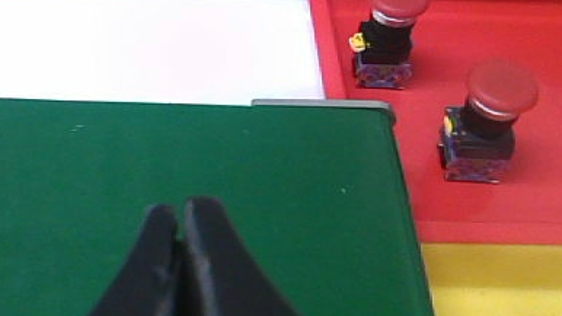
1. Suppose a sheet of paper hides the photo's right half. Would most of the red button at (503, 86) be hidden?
Yes.
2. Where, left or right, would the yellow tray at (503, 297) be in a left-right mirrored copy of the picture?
Left.
